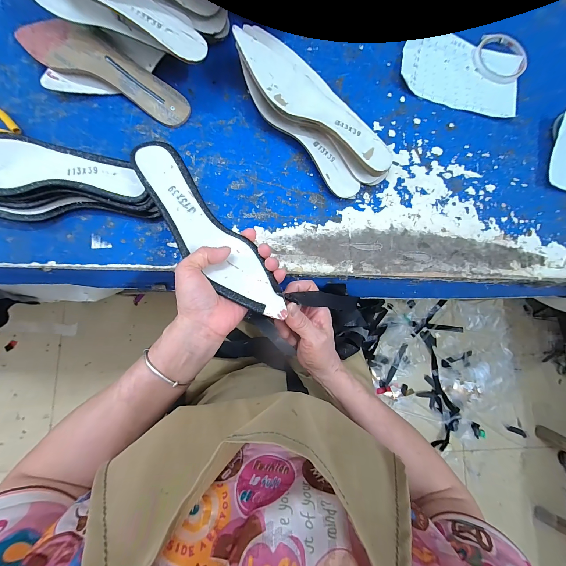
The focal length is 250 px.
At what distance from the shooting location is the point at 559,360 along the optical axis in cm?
101.1

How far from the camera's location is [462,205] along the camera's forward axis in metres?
0.380

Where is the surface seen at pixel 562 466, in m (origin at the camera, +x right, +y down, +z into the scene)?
(1.134, 0.743, 0.988)

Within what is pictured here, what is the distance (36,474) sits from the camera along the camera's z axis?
230 mm

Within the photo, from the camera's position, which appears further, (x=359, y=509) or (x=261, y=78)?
(x=261, y=78)

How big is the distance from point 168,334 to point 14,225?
0.938 ft

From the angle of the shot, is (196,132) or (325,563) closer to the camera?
(325,563)

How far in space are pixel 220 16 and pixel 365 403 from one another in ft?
1.747

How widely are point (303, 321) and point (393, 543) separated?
0.592 feet

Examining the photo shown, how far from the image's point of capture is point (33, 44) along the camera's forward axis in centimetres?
34.2

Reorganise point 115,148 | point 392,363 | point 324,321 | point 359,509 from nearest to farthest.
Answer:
point 359,509, point 324,321, point 115,148, point 392,363

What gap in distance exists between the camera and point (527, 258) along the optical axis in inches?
14.83

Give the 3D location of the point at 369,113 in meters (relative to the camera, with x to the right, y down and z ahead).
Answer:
(0.137, -0.267, 0.385)

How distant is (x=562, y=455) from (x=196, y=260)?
1579mm

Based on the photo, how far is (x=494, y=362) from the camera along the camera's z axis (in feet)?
3.327

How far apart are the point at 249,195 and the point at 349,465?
0.335 metres

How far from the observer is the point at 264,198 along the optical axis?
362 mm

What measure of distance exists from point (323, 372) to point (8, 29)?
2.160ft

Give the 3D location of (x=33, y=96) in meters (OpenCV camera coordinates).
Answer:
(-0.354, -0.264, 0.356)

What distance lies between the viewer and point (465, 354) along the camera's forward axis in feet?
3.332

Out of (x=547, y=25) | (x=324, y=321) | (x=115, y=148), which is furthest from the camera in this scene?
(x=547, y=25)

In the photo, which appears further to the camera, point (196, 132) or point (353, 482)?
point (196, 132)

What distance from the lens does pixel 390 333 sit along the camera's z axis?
3.308 ft
